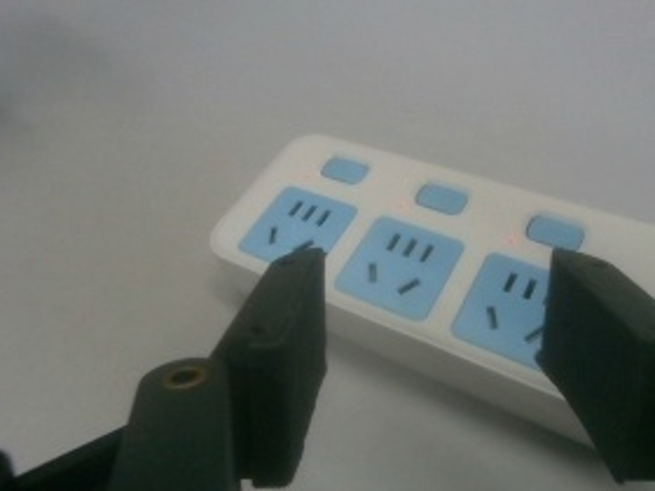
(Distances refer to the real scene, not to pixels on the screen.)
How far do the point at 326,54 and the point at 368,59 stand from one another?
2.7 centimetres

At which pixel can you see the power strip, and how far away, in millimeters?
(408, 258), 170 millimeters

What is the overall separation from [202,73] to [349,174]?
164 mm

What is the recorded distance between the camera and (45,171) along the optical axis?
0.953 ft

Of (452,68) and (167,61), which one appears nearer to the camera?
(452,68)

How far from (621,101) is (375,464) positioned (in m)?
0.202

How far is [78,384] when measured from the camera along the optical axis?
0.671 feet

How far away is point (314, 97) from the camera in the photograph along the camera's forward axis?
284mm

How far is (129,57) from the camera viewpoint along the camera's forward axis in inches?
13.66

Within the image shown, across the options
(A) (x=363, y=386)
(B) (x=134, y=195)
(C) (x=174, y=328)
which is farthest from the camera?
(B) (x=134, y=195)

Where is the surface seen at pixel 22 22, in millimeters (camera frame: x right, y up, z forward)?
(-223, 165, 405)

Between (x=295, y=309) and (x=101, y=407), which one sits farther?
(x=101, y=407)

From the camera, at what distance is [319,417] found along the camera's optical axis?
0.175 metres

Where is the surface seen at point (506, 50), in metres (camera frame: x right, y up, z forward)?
(0.100, 0.109, 0.274)

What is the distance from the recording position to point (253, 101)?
0.292 meters

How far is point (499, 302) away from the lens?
15.2 cm

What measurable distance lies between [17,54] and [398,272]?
342mm

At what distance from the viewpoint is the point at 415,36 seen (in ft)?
0.981
